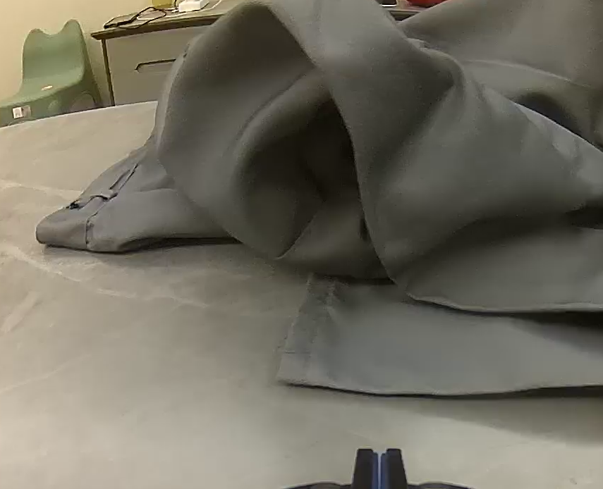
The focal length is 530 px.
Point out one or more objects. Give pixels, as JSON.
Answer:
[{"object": "crumpled grey garment", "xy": [445, 182]}]

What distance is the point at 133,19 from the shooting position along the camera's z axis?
1.56 meters

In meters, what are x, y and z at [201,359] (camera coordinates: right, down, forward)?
(-0.057, 0.063, 0.291)

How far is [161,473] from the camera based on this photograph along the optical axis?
22.6 centimetres

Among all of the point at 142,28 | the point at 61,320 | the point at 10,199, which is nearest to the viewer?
the point at 61,320

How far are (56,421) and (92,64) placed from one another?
1913mm

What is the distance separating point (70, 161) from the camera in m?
0.56

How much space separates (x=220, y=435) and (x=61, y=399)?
0.344 ft

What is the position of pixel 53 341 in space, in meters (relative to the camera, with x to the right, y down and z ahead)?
(-0.164, 0.056, 0.318)

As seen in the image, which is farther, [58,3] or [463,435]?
[58,3]

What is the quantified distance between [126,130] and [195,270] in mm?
327

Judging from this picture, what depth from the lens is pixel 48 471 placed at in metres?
0.23

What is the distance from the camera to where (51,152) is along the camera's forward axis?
0.59m

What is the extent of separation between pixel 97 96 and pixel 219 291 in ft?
6.00

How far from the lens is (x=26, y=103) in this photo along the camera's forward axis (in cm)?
162.0

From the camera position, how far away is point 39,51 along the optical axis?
174.9 centimetres

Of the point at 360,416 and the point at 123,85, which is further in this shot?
the point at 123,85

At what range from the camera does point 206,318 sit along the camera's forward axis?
320 millimetres
